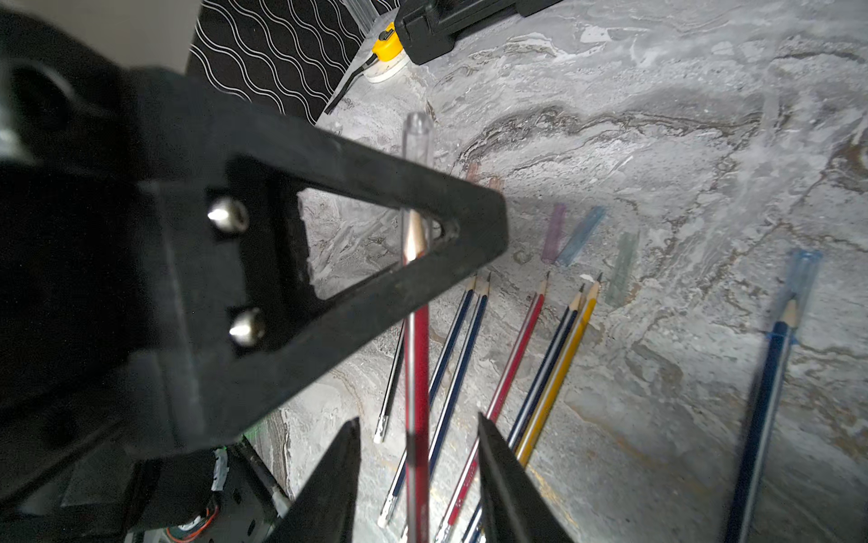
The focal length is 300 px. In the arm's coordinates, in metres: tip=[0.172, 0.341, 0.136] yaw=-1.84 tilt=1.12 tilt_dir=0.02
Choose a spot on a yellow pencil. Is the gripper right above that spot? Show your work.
Yellow pencil: at (562, 366)
Spot straight below the gripper: (422, 439)
Error right in the picture ≈ 0.033 m
Error up in the picture ≈ 0.046 m
Picture right, in the arm's axes = (cos(yaw), sin(yaw)) = (cos(-1.84), sin(-1.84)) = (-0.266, -0.964)
Picture up, in the arm's axes = (-sin(yaw), cos(yaw)) = (0.964, -0.266)
Move = error right × picture right + error up × picture up = 0.033 × (-0.266, -0.964) + 0.046 × (0.964, -0.266) = (0.036, -0.044) m
New position = tip + move = (0.172, 0.341) + (0.036, -0.044) = (0.208, 0.297) m
Distance to move = √(0.036² + (-0.044)²) = 0.057 m
Lined up (within 0.02 m)? 0.057 ≥ 0.02, so no
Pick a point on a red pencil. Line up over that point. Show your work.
Red pencil: at (525, 332)
Spot straight below the gripper: (422, 439)
Error right in the picture ≈ 0.015 m
Error up in the picture ≈ 0.071 m
Picture right, in the arm's axes = (cos(yaw), sin(yaw)) = (cos(-1.84), sin(-1.84)) = (-0.266, -0.964)
Picture up, in the arm's axes = (-sin(yaw), cos(yaw)) = (0.964, -0.266)
Move = error right × picture right + error up × picture up = 0.015 × (-0.266, -0.964) + 0.071 × (0.964, -0.266) = (0.064, -0.033) m
New position = tip + move = (0.172, 0.341) + (0.064, -0.033) = (0.236, 0.308) m
Distance to move = √(0.064² + (-0.033)²) = 0.072 m
Already lined up (within 0.02 m)? 0.072 ≥ 0.02, so no
